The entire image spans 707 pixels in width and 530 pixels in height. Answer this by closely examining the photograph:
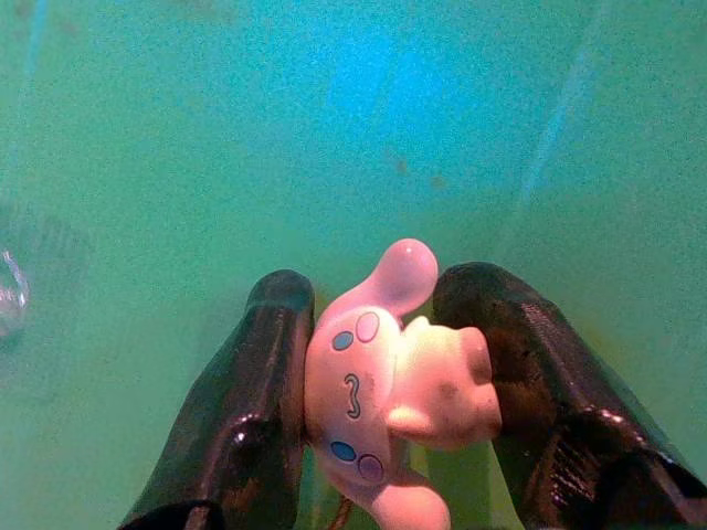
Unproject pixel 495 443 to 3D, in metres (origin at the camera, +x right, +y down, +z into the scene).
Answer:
(0.025, 0.032, 0.078)

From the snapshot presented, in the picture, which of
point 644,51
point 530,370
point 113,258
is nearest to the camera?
point 530,370

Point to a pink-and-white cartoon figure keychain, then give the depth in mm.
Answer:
(388, 388), 77 mm

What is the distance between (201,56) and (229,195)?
0.038 meters

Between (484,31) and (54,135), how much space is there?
0.119m

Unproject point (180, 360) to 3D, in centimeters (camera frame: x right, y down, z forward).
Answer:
(-4.7, 2.7, 12.2)

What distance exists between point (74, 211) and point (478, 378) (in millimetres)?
117

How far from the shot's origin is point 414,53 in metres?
0.111

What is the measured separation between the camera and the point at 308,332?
0.294 ft

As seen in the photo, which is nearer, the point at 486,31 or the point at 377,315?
the point at 377,315

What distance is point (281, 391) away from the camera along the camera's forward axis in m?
0.066

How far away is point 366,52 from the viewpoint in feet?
0.370

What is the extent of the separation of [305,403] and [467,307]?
0.035 meters

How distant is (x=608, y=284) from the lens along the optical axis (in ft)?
0.342

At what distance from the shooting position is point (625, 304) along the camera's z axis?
0.104m

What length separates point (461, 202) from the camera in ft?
0.361

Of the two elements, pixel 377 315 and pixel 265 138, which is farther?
pixel 265 138

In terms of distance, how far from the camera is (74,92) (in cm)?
12.6
